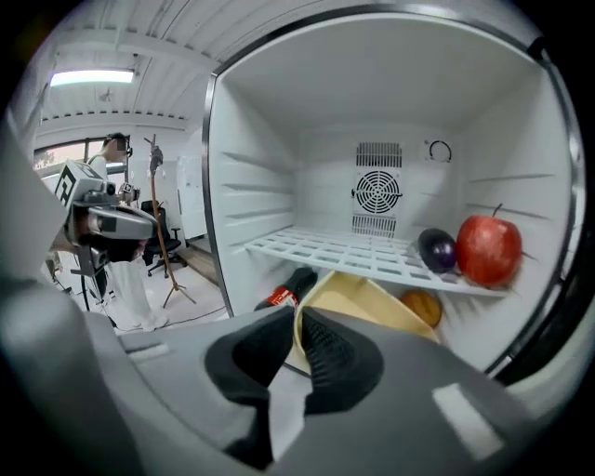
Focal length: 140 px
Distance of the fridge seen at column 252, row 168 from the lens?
19.3 centimeters.
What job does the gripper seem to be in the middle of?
Handling items in a small fridge
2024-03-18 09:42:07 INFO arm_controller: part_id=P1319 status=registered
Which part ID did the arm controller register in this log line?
P1319
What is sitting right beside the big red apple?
A dark purple, rounded object sits next to the apple on the rack.
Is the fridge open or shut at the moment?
The fridge is open, with its inside in full view.
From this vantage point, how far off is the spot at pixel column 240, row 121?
15.3 centimeters.
